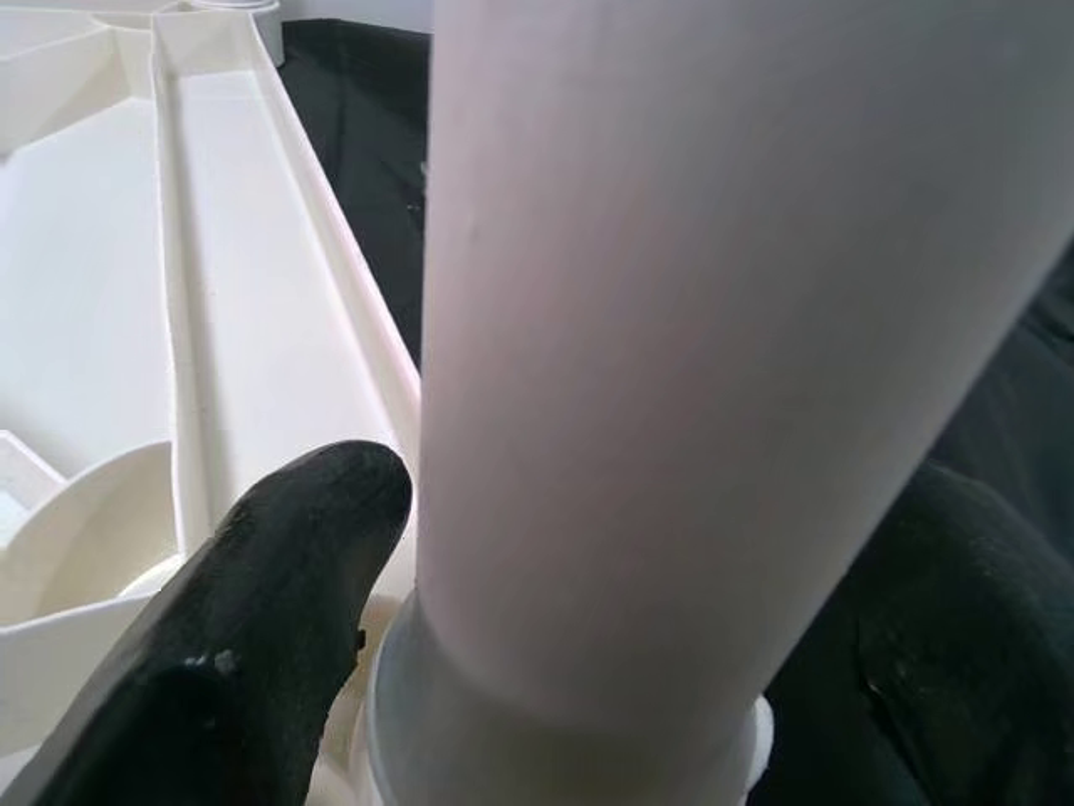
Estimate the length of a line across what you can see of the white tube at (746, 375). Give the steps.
Physical span ≈ 4.7 cm
Endpoints: (425, 367), (970, 381)
Apparent span = sqrt((970 - 425)^2 + (381 - 367)^2) = 545 px
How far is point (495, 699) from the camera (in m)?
0.071
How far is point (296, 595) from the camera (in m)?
0.064
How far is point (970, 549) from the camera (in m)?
0.067
